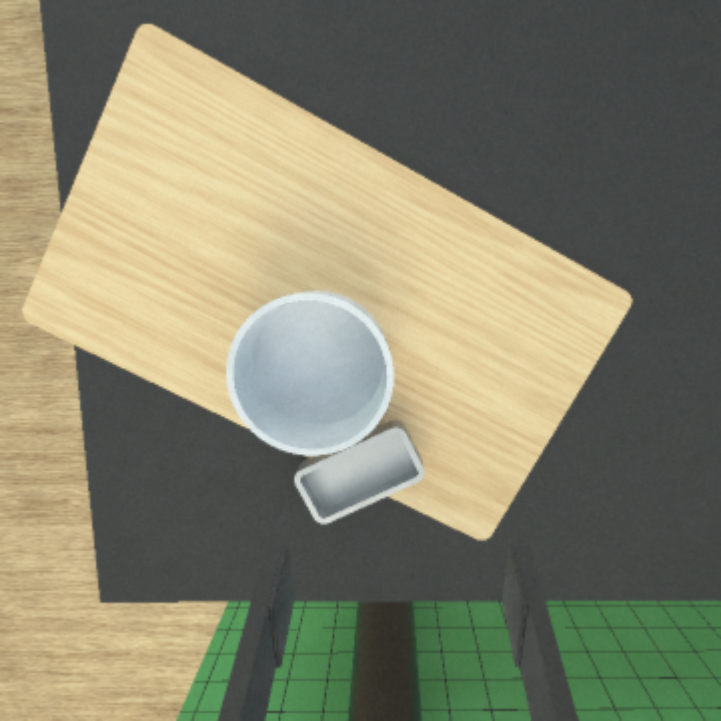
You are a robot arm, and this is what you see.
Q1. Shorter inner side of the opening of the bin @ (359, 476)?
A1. 4.2 centimetres

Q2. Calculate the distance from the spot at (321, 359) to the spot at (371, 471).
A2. 10.5 centimetres

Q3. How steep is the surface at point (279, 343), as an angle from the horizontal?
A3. 0 deg

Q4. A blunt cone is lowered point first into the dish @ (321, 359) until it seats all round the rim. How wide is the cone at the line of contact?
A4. 11.2 centimetres

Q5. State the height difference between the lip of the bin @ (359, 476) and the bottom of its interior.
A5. 1.6 centimetres

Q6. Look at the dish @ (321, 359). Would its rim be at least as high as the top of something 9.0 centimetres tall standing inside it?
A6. No

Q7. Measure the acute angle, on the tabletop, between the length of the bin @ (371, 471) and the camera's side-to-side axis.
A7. 26 deg

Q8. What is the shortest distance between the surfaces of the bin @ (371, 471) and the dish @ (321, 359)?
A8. 1.3 centimetres

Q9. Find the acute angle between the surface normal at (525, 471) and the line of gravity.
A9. 7 deg

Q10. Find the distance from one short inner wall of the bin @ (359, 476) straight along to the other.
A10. 9.1 centimetres

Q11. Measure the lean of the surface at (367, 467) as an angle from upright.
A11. 90 deg

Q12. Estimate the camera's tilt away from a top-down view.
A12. 12 deg

